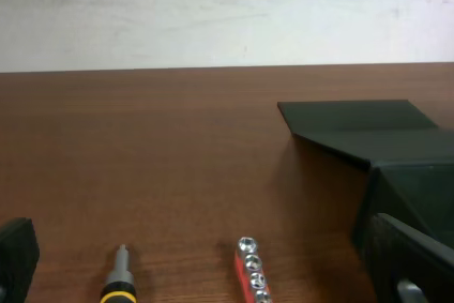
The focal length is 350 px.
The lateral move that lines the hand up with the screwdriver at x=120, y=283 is 5.8 cm to the left.
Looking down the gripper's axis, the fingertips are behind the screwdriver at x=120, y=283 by 9.4 cm.
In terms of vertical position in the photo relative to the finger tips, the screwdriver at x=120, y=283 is further down.
